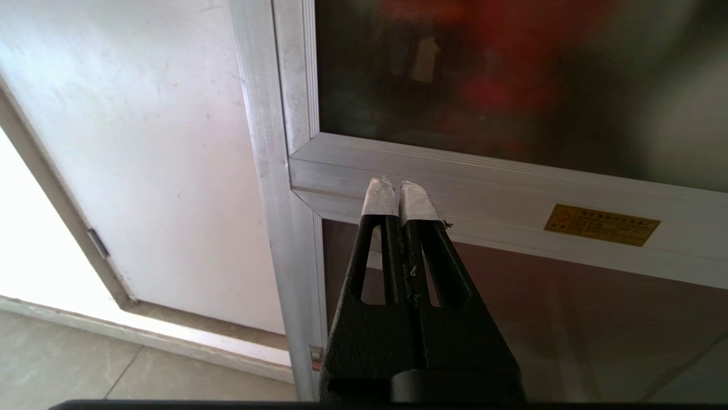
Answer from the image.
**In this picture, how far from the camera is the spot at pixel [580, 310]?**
roughly 38.9 cm

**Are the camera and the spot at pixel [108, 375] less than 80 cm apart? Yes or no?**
no

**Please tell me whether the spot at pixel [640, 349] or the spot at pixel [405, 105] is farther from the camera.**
the spot at pixel [640, 349]

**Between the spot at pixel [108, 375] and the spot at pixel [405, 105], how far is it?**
roughly 128.5 cm

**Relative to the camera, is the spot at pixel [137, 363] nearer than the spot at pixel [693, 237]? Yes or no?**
no

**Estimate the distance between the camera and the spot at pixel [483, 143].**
roughly 31.1 cm

